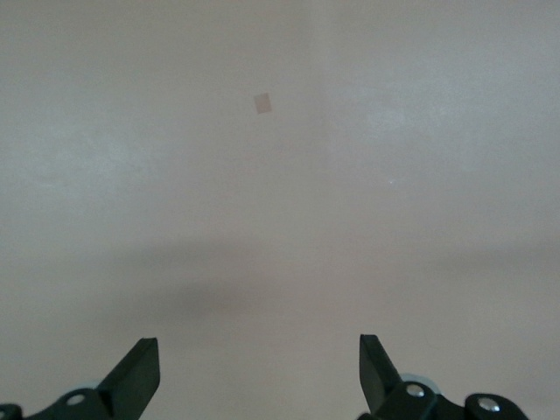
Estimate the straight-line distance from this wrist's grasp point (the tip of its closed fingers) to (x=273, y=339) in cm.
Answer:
46.3

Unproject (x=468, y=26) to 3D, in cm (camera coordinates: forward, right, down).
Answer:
(51.4, 28.5, -28.7)

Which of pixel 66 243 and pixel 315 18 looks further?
pixel 66 243

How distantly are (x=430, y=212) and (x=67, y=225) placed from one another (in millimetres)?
614

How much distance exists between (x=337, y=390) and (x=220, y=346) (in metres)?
0.226

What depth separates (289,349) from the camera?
1.968 feet

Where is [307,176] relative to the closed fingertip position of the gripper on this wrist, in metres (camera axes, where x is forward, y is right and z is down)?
(0.393, 0.051, -0.124)

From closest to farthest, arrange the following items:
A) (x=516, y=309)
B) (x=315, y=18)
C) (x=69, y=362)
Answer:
(x=315, y=18)
(x=516, y=309)
(x=69, y=362)

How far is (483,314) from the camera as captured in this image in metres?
0.578

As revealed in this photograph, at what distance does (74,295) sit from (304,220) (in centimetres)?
42.9

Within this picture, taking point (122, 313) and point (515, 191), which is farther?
point (122, 313)

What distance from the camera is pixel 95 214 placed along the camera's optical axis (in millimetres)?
577

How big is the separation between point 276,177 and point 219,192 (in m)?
0.099

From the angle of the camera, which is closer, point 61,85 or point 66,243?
point 61,85

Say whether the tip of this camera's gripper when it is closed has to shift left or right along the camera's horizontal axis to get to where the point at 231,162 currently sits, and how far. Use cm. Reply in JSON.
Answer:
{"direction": "left", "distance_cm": 7.4}

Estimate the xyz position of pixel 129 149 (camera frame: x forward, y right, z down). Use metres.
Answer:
(0.560, -0.255, -0.107)

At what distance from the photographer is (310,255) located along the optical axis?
22.66 inches

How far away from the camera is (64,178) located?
0.569m

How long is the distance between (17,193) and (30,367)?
0.318 meters

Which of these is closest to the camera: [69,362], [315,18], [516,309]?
[315,18]

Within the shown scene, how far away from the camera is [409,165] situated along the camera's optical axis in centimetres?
54.8

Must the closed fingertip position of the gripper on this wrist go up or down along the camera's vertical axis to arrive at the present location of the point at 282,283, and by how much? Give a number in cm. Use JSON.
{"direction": "down", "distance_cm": 5.8}

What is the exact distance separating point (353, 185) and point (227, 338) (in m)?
0.345

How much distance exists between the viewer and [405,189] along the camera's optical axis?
553 mm

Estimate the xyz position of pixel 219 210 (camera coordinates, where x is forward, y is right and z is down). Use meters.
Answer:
(0.570, -0.107, -0.006)

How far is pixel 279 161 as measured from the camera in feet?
1.821

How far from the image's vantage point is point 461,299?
1.889 feet
